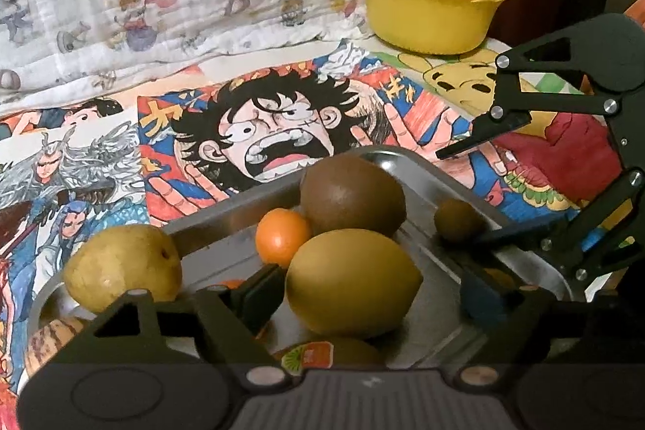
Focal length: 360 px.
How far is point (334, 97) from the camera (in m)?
0.362
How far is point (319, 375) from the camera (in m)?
0.059
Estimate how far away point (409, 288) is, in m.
0.164
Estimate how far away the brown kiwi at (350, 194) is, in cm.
20.8
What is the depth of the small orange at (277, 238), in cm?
20.7
